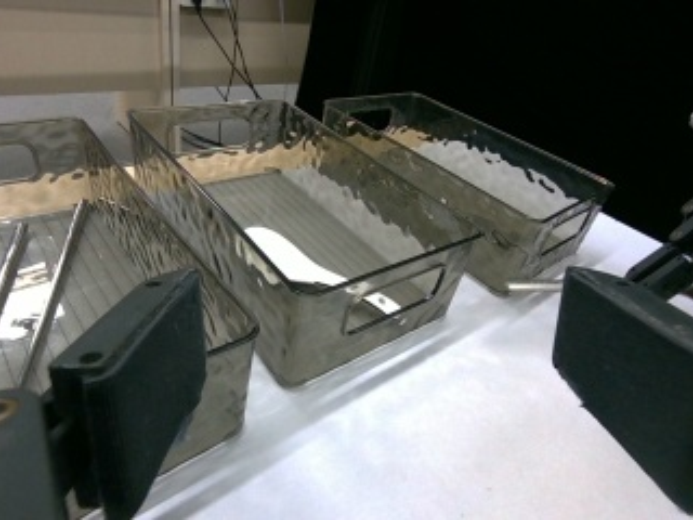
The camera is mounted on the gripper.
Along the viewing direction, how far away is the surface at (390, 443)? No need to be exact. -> The surface at (390, 443) sits about 26 cm away.
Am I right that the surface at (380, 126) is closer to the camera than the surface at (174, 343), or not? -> No
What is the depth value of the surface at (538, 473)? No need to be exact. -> About 26 cm from the camera.
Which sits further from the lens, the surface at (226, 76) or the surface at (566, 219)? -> I think the surface at (226, 76).
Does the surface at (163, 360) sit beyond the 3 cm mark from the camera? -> Yes
